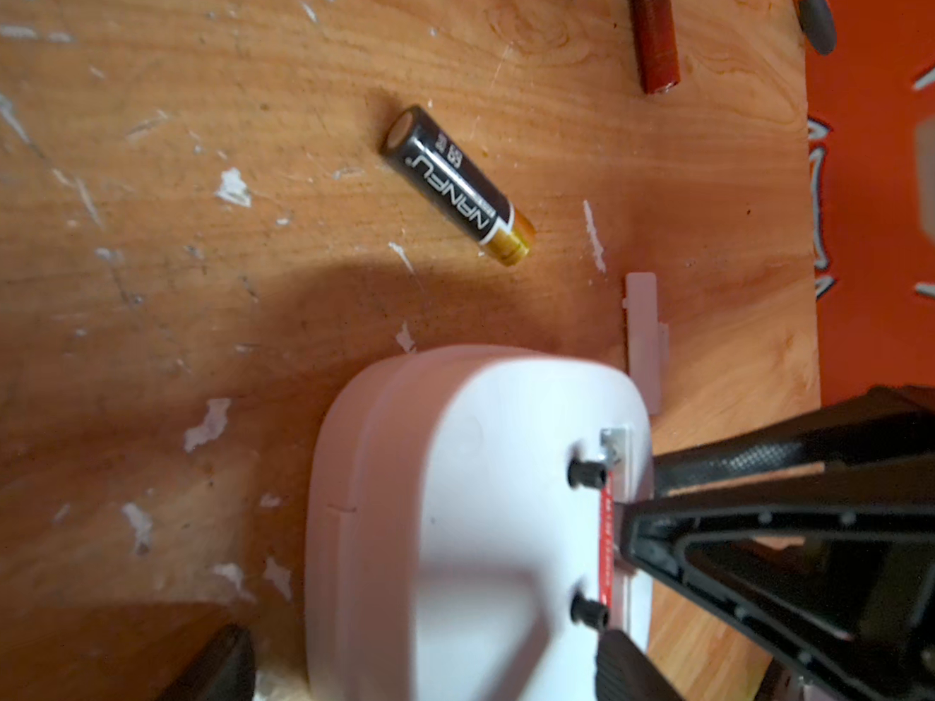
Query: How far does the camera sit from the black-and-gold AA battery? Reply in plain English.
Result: Depth: 11.3 centimeters.
